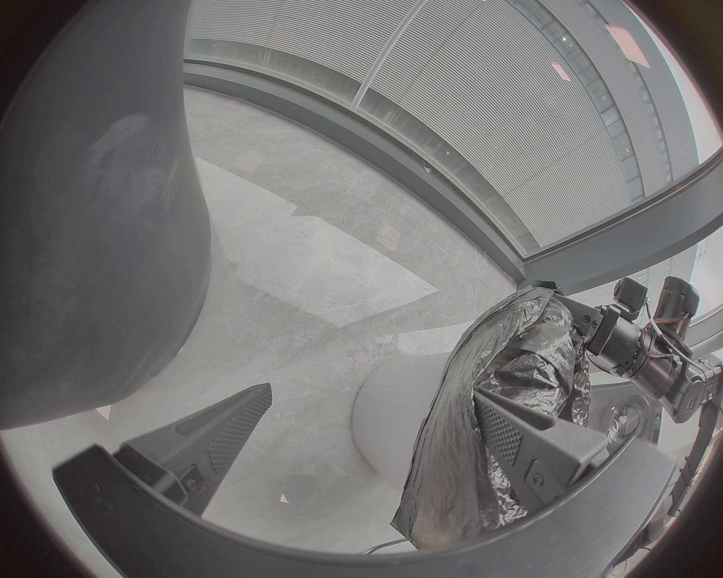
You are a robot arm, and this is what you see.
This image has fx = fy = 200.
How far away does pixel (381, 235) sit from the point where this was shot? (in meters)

0.373 m

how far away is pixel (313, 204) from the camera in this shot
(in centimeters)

32.5 cm

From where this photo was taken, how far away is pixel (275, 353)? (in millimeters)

234 mm

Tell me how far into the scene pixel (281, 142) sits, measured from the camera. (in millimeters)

337 mm

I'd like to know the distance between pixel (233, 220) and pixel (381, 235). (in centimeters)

26.1 cm

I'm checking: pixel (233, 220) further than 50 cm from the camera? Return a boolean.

False

